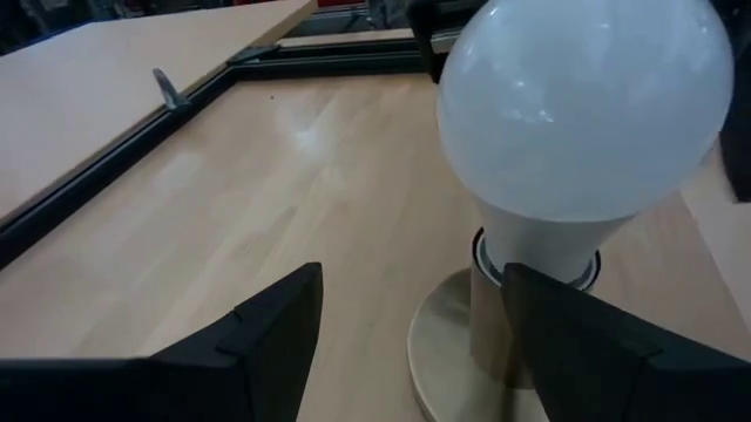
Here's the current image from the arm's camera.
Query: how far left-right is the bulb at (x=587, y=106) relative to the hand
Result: Right 3.0 cm.
